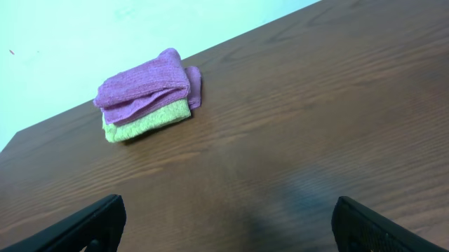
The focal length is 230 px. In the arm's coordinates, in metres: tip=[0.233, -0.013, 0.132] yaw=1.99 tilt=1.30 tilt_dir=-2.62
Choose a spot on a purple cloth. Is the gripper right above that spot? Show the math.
Purple cloth: at (147, 87)
Spot straight below the gripper: below the image
Gap right in the image ≈ -0.151 m
Gap up in the image ≈ 0.253 m
Image right, in the arm's axes = (cos(yaw), sin(yaw)) = (cos(1.99), sin(1.99)) = (-0.407, 0.913)
Image up, in the arm's axes = (-sin(yaw), cos(yaw)) = (-0.913, -0.407)
Move = gap right × image right + gap up × image up = -0.151 × (-0.407, 0.913) + 0.253 × (-0.913, -0.407) = (-0.170, -0.241) m
New position = tip + move = (0.233, -0.013) + (-0.170, -0.241) = (0.063, -0.254) m
Length of the move = √((-0.170)² + (-0.241)²) = 0.295 m
Lined up (within 0.02 m)? 0.295 ≥ 0.02, so no
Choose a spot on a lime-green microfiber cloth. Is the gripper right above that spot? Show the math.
Lime-green microfiber cloth: at (173, 112)
Spot straight below the gripper: below the image
Gap right in the image ≈ -0.131 m
Gap up in the image ≈ 0.244 m
Image right, in the arm's axes = (cos(yaw), sin(yaw)) = (cos(1.99), sin(1.99)) = (-0.407, 0.913)
Image up, in the arm's axes = (-sin(yaw), cos(yaw)) = (-0.913, -0.407)
Move = gap right × image right + gap up × image up = -0.131 × (-0.407, 0.913) + 0.244 × (-0.913, -0.407) = (-0.169, -0.219) m
New position = tip + move = (0.233, -0.013) + (-0.169, -0.219) = (0.064, -0.232) m
Length of the move = √((-0.169)² + (-0.219)²) = 0.277 m
Lined up (within 0.02 m)? 0.277 ≥ 0.02, so no
